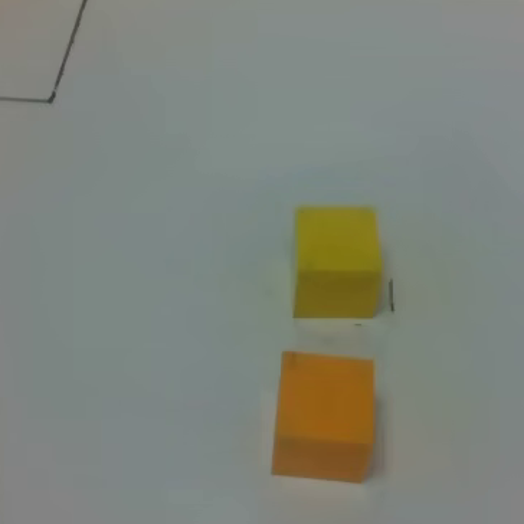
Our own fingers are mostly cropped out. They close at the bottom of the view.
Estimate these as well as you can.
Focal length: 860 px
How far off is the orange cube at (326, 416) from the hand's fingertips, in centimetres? 23.8cm.
